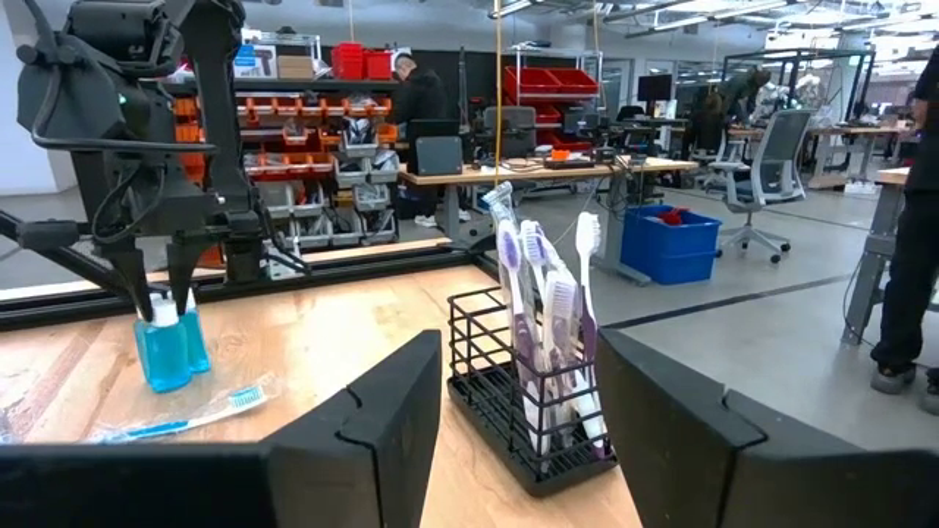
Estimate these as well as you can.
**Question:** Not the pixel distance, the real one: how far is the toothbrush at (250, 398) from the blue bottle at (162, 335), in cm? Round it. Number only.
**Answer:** 10

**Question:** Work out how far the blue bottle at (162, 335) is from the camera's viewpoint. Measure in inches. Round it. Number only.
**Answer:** 17

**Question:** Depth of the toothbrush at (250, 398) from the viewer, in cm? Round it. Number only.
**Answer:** 45

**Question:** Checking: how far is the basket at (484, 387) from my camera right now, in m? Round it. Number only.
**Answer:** 0.45

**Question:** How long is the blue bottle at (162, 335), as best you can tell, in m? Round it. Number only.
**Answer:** 0.10

